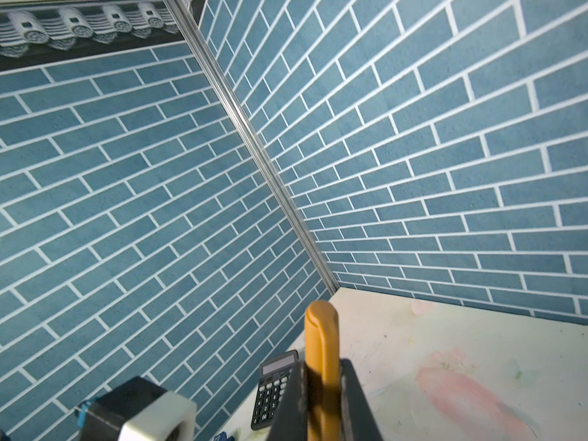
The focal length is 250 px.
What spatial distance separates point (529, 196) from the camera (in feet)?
1.085

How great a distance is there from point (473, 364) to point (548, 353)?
110 millimetres

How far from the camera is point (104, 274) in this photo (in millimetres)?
579

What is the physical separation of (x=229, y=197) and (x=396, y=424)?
2.049 feet

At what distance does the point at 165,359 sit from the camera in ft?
2.025

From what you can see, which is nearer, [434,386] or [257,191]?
[434,386]

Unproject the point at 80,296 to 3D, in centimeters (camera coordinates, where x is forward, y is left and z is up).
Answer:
(55.6, 43.4, -14.8)

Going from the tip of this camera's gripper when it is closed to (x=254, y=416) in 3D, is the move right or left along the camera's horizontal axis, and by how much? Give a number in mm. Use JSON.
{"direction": "left", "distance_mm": 98}

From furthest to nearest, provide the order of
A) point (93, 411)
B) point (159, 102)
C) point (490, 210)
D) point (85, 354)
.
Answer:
point (159, 102) > point (85, 354) > point (490, 210) > point (93, 411)

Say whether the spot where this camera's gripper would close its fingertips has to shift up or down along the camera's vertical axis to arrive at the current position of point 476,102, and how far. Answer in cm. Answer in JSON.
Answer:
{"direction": "up", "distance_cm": 21.0}

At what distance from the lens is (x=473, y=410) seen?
0.343m

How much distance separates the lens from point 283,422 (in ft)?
0.209

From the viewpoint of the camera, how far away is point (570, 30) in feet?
0.788

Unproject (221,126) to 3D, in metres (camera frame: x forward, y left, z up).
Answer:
(0.748, 0.202, 0.249)

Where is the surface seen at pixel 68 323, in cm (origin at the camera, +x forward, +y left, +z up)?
(54.3, 44.8, -19.5)

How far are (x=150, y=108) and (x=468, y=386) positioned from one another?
864 mm

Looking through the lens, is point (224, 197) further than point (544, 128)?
Yes

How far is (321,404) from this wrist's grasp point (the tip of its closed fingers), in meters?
0.010

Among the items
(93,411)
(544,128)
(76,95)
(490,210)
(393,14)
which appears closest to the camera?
(93,411)

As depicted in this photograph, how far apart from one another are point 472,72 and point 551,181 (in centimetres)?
17.6

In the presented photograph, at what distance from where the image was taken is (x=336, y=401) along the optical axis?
3.25 inches

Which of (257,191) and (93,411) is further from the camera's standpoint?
(257,191)

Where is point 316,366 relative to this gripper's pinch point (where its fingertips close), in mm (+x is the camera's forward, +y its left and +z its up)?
(-6, 1, 6)

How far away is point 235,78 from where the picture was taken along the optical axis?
0.711m

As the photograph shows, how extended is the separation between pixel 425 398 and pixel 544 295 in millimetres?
266

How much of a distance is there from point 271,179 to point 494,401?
699 mm

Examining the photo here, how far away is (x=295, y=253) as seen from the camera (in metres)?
0.834
